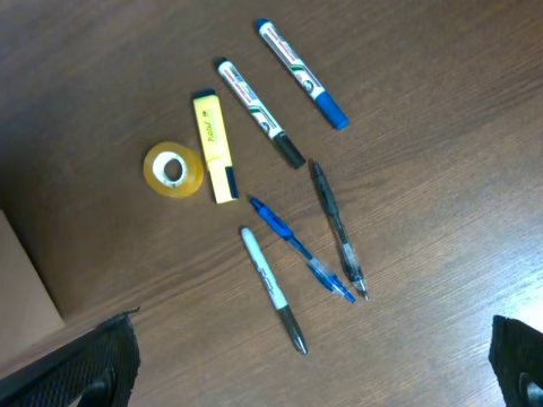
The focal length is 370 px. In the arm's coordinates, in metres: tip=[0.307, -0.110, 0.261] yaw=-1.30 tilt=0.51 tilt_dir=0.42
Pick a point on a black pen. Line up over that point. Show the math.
Black pen: at (352, 270)
Where the gripper would land: (341, 258)
Offset right in the image ≈ 0.010 m
Offset up in the image ≈ -0.011 m
Image right, in the arm's axes = (cos(yaw), sin(yaw)) = (cos(-1.30), sin(-1.30)) = (0.267, -0.964)
Image up, in the arm's axes = (-sin(yaw), cos(yaw)) = (0.964, 0.267)
Move = offset right × image right + offset up × image up = 0.010 × (0.267, -0.964) + (-0.011) × (0.964, 0.267) = (-0.008, -0.013) m
Target = tip + move = (0.307, -0.110) + (-0.008, -0.013) = (0.299, -0.123) m
Length of the move = √((-0.008)² + (-0.013)²) = 0.015 m
Lined up already (within 0.02 m)? 0.015 < 0.02, so yes
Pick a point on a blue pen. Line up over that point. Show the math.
Blue pen: at (327, 277)
Where the gripper would land: (341, 258)
Offset right in the image ≈ -0.013 m
Offset up in the image ≈ -0.018 m
Image right, in the arm's axes = (cos(yaw), sin(yaw)) = (cos(-1.30), sin(-1.30)) = (0.267, -0.964)
Image up, in the arm's axes = (-sin(yaw), cos(yaw)) = (0.964, 0.267)
Move = offset right × image right + offset up × image up = -0.013 × (0.267, -0.964) + (-0.018) × (0.964, 0.267) = (-0.021, 0.008) m
Target = tip + move = (0.307, -0.110) + (-0.021, 0.008) = (0.286, -0.102) m
Length of the move = √((-0.021)² + 0.008²) = 0.022 m
Lined up already (within 0.02 m)? 0.022 ≥ 0.02, so no
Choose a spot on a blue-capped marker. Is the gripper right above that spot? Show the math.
Blue-capped marker: at (277, 43)
Where the gripper would land: (341, 258)
Offset right in the image ≈ -0.065 m
Offset up in the image ≈ 0.214 m
Image right, in the arm's axes = (cos(yaw), sin(yaw)) = (cos(-1.30), sin(-1.30)) = (0.267, -0.964)
Image up, in the arm's axes = (-sin(yaw), cos(yaw)) = (0.964, 0.267)
Move = offset right × image right + offset up × image up = -0.065 × (0.267, -0.964) + 0.214 × (0.964, 0.267) = (0.189, 0.120) m
Target = tip + move = (0.307, -0.110) + (0.189, 0.120) = (0.496, 0.010) m
Length of the move = √(0.189² + 0.120²) = 0.224 m
Lined up (within 0.02 m)? 0.224 ≥ 0.02, so no
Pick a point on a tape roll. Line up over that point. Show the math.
Tape roll: at (169, 152)
Where the gripper would land: (341, 258)
Offset right in the image ≈ -0.172 m
Offset up in the image ≈ 0.104 m
Image right, in the arm's axes = (cos(yaw), sin(yaw)) = (cos(-1.30), sin(-1.30)) = (0.267, -0.964)
Image up, in the arm's axes = (-sin(yaw), cos(yaw)) = (0.964, 0.267)
Move = offset right × image right + offset up × image up = -0.172 × (0.267, -0.964) + 0.104 × (0.964, 0.267) = (0.054, 0.194) m
Target = tip + move = (0.307, -0.110) + (0.054, 0.194) = (0.361, 0.084) m
Length of the move = √(0.054² + 0.194²) = 0.201 m
Lined up already (within 0.02 m)? 0.201 ≥ 0.02, so no
